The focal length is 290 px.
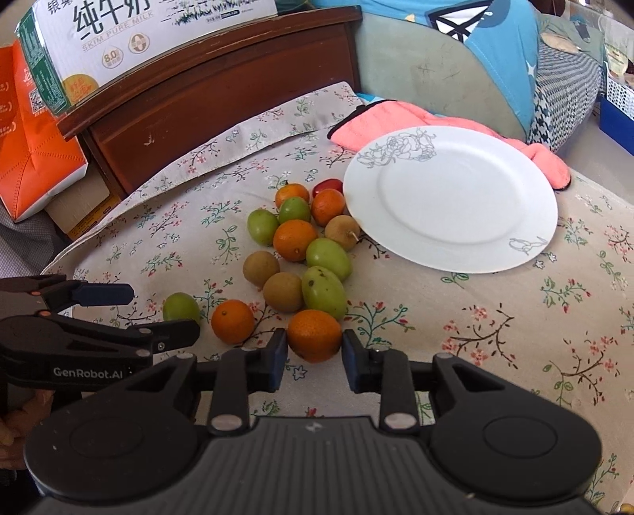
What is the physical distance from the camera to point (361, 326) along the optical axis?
0.19m

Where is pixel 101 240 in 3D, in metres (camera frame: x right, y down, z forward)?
(-0.291, -0.035, 0.331)

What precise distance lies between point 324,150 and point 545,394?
1.117ft

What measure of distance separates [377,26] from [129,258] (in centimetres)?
50.8

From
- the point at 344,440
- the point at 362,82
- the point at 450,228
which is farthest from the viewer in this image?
the point at 362,82

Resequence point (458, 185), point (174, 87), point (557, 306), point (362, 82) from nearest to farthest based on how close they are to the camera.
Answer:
point (557, 306) → point (458, 185) → point (174, 87) → point (362, 82)

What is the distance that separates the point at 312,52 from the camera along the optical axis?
383 millimetres

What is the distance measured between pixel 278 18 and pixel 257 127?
17.4cm

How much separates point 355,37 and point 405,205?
0.40m

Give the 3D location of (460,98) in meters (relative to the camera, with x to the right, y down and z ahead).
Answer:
(0.221, -0.250, 0.347)

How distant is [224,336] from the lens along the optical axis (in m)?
0.19

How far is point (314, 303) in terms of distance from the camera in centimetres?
18.0

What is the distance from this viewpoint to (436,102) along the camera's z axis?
38.7cm

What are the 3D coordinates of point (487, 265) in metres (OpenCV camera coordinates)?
(0.123, -0.001, 0.181)

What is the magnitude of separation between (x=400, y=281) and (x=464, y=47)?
0.35 meters

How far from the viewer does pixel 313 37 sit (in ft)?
1.19

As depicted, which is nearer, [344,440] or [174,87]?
[344,440]

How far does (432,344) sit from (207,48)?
0.40 metres

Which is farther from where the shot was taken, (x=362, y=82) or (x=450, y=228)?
(x=362, y=82)

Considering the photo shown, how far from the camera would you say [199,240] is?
0.28 m

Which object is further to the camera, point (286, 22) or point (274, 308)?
point (286, 22)

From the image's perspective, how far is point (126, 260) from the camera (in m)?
0.29

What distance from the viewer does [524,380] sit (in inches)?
5.44
